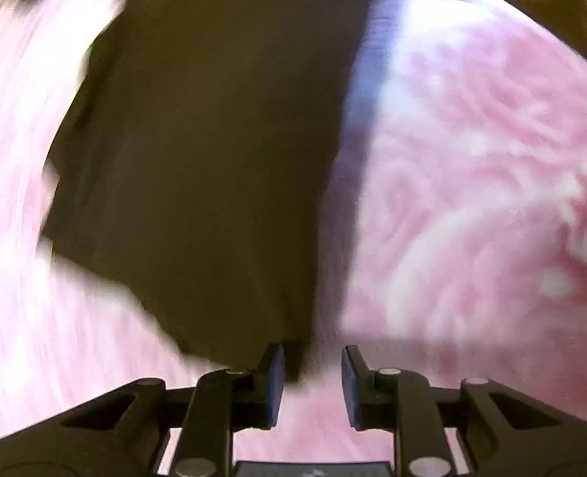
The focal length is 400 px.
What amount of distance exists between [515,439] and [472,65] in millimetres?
182

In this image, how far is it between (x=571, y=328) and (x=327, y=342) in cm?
11.3

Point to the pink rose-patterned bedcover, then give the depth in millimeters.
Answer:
(509,216), 156 millimeters

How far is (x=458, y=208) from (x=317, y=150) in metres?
0.077

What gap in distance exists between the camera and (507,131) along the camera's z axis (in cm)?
16.3

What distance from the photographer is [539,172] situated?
15.3 cm

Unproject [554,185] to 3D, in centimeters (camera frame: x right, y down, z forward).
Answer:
(11.5, -2.6, 14.9)

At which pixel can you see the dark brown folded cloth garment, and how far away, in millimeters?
(214, 146), 220 millimeters

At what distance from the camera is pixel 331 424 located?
17.5 centimetres

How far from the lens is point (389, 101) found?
19.4cm

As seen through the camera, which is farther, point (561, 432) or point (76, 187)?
point (76, 187)

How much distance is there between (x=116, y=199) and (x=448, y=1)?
0.250 meters

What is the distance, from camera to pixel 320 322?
18.6 cm

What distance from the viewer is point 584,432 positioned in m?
0.058

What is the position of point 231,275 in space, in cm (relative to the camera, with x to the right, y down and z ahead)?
(-3.2, 1.9, 20.5)

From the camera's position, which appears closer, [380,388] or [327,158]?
[380,388]

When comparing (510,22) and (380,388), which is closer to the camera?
(380,388)

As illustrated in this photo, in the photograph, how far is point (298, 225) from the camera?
197 mm

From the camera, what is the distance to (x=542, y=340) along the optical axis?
139 mm
